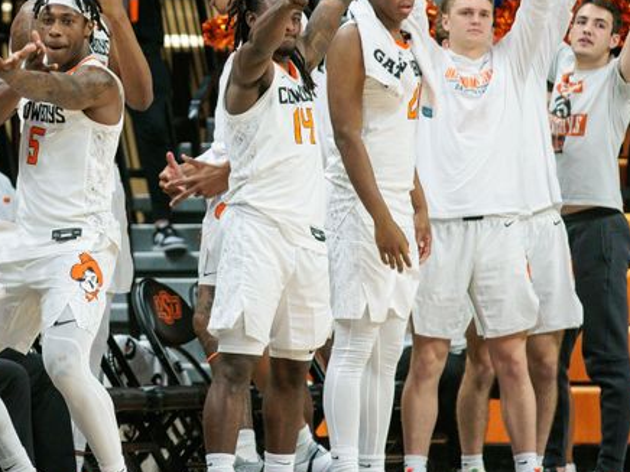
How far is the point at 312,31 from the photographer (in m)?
14.6

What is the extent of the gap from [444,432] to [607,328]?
5.38 feet

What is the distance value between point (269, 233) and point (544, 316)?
7.81 ft

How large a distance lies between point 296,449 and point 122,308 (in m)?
5.65

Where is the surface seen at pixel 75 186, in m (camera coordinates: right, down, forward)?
(-0.87, -0.18, 13.61)

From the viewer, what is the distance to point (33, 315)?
1388 cm

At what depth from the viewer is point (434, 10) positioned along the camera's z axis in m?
17.9

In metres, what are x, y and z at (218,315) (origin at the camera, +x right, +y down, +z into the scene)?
(-0.35, 0.29, 13.83)

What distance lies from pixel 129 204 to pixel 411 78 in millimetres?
8149

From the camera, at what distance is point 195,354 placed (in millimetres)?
21089

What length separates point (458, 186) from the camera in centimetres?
1572

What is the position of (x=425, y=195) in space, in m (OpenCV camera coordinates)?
(0.46, -0.17, 15.64)

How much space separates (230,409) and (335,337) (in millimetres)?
943

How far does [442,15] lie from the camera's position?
53.9 ft

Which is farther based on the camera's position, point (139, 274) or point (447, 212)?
point (139, 274)

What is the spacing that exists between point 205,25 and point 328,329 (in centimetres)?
412

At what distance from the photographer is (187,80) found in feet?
85.4

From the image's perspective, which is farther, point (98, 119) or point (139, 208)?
point (139, 208)

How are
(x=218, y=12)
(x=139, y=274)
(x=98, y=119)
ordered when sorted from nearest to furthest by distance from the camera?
(x=98, y=119)
(x=218, y=12)
(x=139, y=274)

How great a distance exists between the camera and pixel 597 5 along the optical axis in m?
17.4

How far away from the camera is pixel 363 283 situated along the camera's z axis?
14544 millimetres

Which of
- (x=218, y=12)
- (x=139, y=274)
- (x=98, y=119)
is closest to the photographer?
(x=98, y=119)
